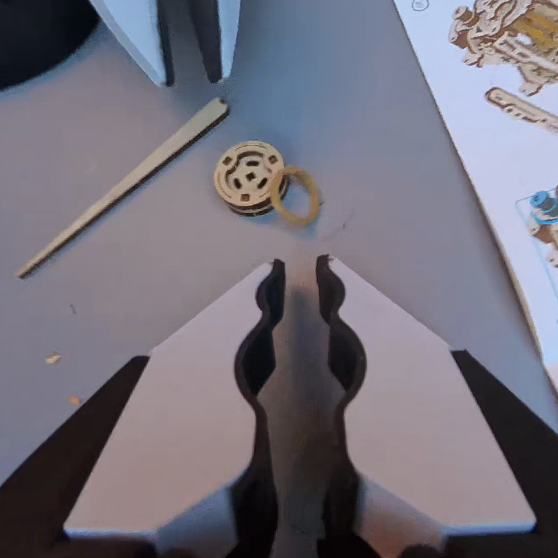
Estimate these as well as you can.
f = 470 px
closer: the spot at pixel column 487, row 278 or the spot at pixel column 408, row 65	the spot at pixel column 487, row 278
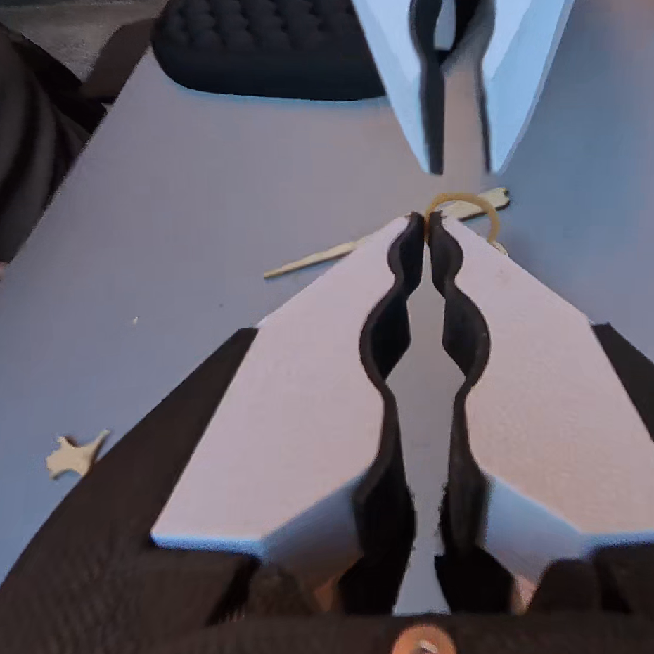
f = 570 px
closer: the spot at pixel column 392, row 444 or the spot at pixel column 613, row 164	the spot at pixel column 392, row 444
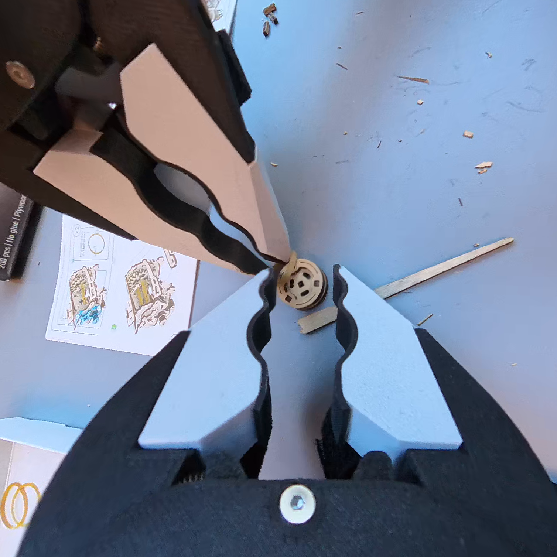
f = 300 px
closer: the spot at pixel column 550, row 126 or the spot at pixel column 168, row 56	the spot at pixel column 168, row 56
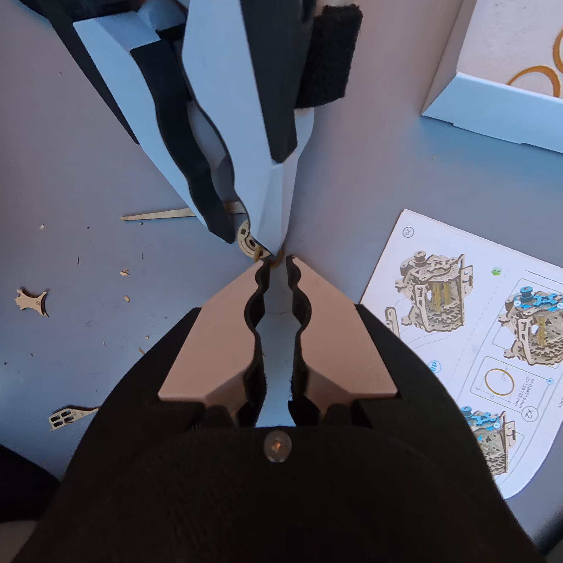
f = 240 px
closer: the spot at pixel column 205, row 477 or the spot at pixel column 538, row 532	the spot at pixel column 205, row 477
